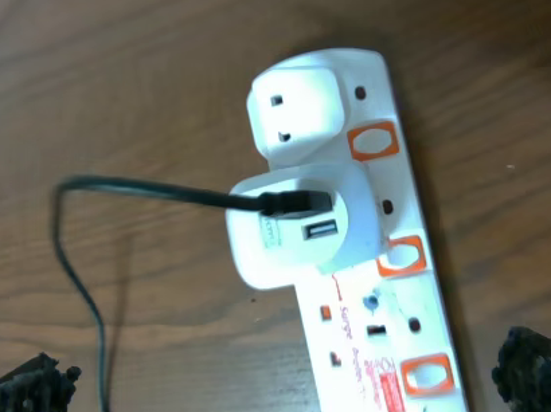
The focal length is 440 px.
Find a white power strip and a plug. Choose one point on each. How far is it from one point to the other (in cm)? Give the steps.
White power strip: at (382, 354), depth ≈ 19.8 cm
Plug: at (286, 248), depth ≈ 18.3 cm
Difference across the image ≈ 6.6 cm
Depth difference = 19.8 - 18.3 = 1.5 cm
Total distance = √(difference across the image² + depth difference²) = √(6.6² + 1.5²) = 6.8 cm
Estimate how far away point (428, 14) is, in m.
0.211
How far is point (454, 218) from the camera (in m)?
0.210
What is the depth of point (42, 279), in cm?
32.8
